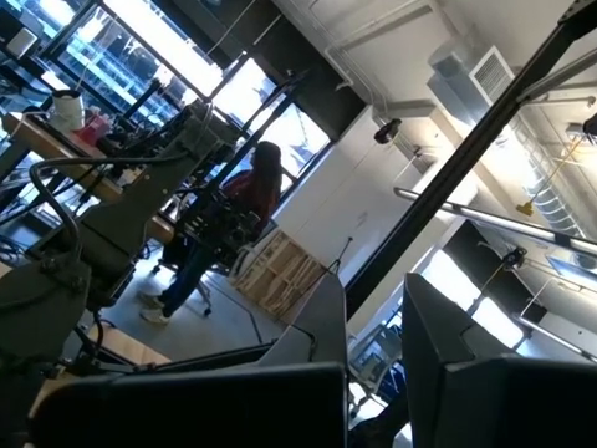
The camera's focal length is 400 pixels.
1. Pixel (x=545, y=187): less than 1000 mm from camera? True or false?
False.
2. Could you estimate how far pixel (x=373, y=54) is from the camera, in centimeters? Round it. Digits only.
391
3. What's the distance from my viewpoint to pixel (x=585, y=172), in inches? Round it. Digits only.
116
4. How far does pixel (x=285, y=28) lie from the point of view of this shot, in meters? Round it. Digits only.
4.43
